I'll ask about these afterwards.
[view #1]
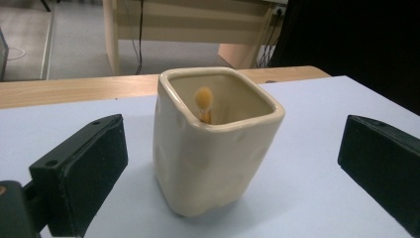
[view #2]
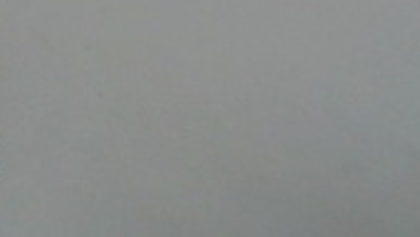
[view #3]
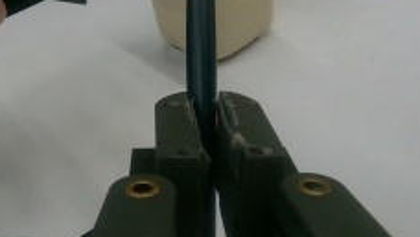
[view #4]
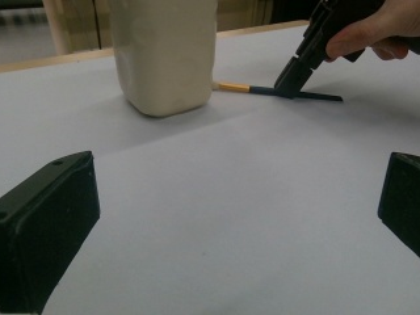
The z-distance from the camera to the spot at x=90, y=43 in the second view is 0.231 m.
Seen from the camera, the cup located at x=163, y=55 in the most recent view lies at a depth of 0.238 m.
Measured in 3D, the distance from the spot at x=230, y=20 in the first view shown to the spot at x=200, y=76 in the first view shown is 1.627 m.
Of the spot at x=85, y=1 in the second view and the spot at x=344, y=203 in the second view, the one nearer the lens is the spot at x=344, y=203 in the second view.
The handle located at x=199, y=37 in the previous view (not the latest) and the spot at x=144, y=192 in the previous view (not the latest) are 0.041 m apart.
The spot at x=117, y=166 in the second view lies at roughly 0.181 m from the camera.
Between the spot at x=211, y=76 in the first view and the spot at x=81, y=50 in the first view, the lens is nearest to the spot at x=211, y=76 in the first view.
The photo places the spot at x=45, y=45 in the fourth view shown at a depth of 2.604 m.
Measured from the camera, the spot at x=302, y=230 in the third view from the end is 0.162 m away.
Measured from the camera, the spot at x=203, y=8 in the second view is 0.249 m away.
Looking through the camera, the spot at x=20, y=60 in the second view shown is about 0.223 m away.
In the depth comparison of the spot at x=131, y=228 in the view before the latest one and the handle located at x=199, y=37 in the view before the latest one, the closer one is the spot at x=131, y=228 in the view before the latest one.
